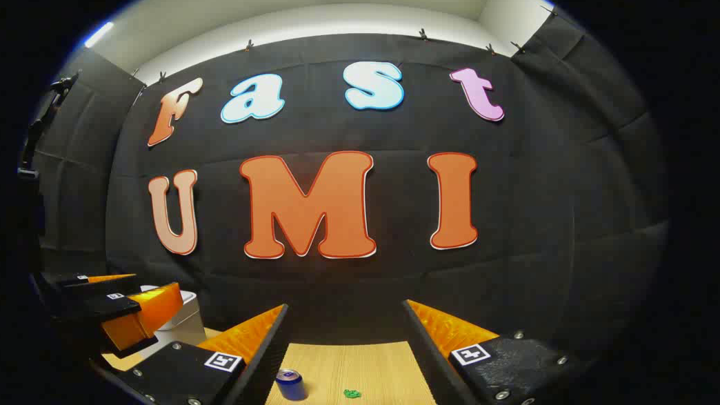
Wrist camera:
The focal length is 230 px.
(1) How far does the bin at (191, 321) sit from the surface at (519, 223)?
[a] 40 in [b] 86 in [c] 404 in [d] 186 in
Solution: a
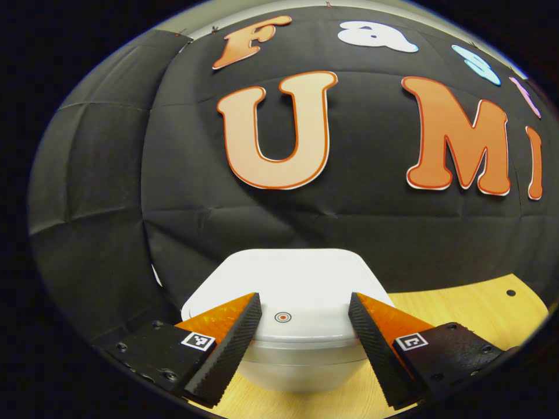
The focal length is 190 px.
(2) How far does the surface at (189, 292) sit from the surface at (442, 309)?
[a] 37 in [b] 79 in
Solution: a
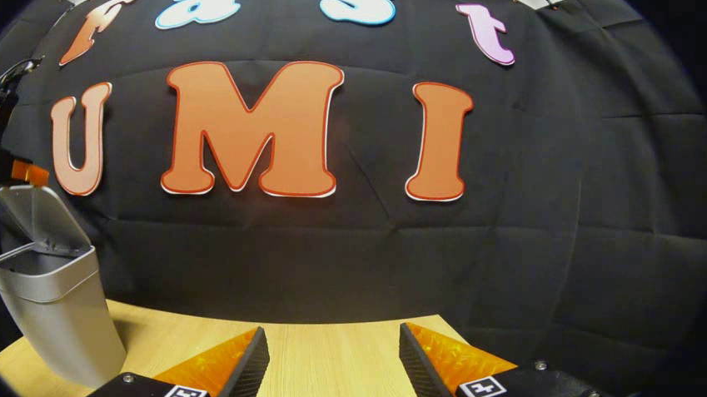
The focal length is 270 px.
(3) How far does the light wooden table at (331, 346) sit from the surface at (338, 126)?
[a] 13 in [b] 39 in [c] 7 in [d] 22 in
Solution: d
